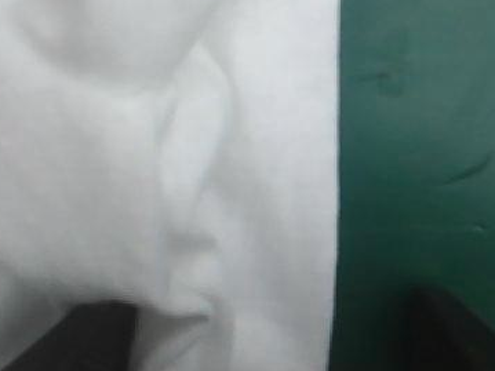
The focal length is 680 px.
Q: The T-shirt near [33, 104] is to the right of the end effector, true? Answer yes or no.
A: no
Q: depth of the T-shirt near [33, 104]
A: approximately 4.0 inches
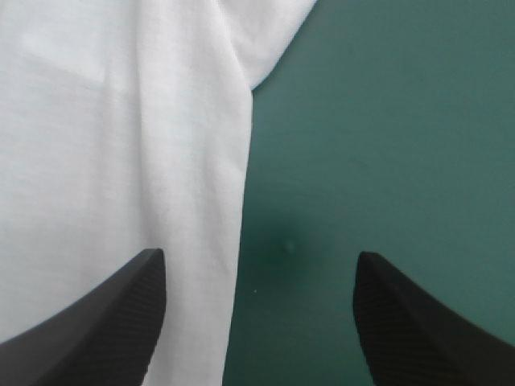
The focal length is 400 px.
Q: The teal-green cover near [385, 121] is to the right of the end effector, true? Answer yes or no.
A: yes
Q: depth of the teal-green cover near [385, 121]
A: approximately 7.4 inches
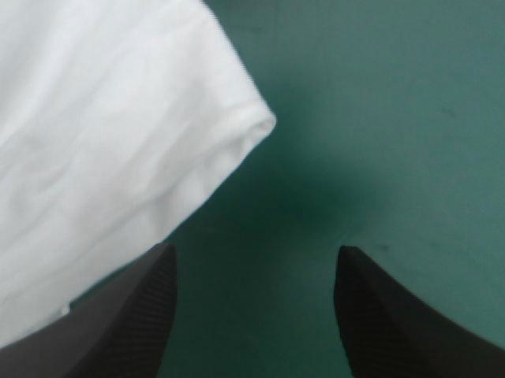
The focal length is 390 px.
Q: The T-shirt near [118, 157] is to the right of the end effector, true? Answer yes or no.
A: no
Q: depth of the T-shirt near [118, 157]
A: approximately 5.8 inches
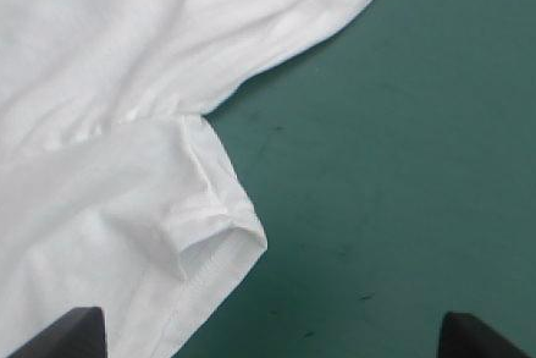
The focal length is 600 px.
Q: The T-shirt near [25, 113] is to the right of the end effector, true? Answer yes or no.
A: no
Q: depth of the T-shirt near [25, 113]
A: approximately 11.0 inches
